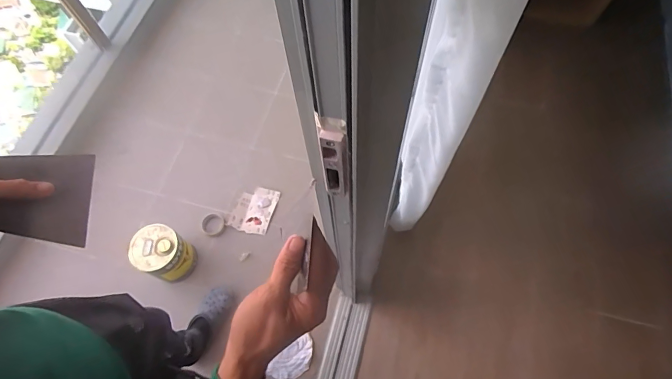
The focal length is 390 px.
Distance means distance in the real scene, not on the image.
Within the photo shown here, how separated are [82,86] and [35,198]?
1667 millimetres

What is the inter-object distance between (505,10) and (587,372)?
49.49 inches

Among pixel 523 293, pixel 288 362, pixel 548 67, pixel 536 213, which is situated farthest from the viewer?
pixel 548 67

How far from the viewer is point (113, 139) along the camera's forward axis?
1663 millimetres

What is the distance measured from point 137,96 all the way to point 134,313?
1496mm

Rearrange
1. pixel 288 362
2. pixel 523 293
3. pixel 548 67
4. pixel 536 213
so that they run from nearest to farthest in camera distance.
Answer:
pixel 288 362 → pixel 523 293 → pixel 536 213 → pixel 548 67

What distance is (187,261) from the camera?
1362mm

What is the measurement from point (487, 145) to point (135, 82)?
162.6 cm

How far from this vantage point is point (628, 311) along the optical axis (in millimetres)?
1267

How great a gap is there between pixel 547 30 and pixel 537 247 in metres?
0.99

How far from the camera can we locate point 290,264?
1.149 feet

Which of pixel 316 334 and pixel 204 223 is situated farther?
pixel 204 223

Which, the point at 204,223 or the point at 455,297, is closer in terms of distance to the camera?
the point at 455,297

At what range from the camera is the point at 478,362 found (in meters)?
1.25

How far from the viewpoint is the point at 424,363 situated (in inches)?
48.57

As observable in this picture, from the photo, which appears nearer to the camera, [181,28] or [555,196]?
[555,196]

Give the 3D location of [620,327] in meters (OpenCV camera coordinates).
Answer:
(0.925, 0.447, 1.262)

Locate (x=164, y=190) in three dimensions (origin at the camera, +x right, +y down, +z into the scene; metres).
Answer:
(-0.676, 0.005, 1.527)

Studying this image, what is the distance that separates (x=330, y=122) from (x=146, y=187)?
135.9 centimetres

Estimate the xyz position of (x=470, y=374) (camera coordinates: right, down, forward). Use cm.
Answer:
(42.3, 58.1, 122.4)

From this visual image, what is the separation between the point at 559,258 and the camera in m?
1.44

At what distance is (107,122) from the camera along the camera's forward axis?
1708mm

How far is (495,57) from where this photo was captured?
23.43 inches
